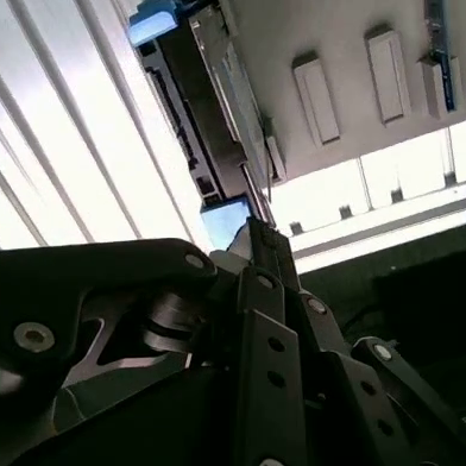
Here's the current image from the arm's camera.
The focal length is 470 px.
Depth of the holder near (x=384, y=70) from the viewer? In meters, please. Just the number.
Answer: 0.293
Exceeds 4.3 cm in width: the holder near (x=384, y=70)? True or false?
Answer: False.
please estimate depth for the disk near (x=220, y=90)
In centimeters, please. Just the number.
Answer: 17.6
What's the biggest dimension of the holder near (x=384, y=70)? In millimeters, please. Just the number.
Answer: 54
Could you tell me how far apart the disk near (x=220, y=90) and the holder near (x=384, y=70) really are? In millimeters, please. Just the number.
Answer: 166
